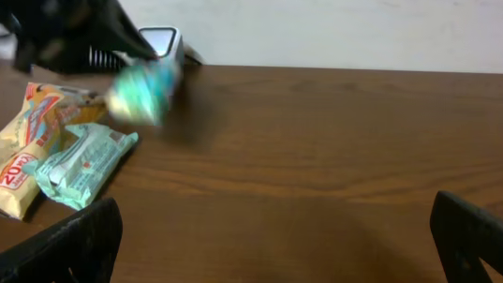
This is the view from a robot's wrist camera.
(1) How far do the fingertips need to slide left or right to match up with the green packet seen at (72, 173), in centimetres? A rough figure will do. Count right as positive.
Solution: -20
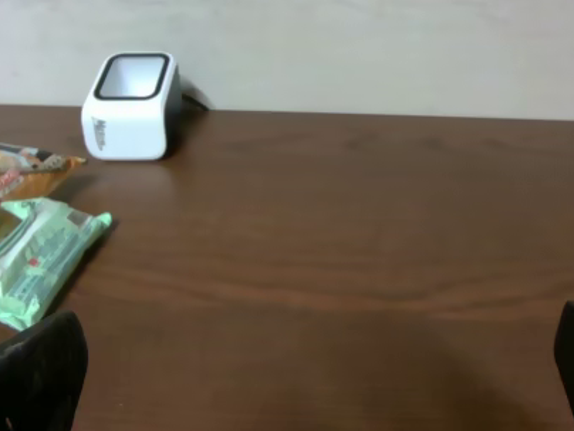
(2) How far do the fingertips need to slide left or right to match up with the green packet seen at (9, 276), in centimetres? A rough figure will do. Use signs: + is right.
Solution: -20
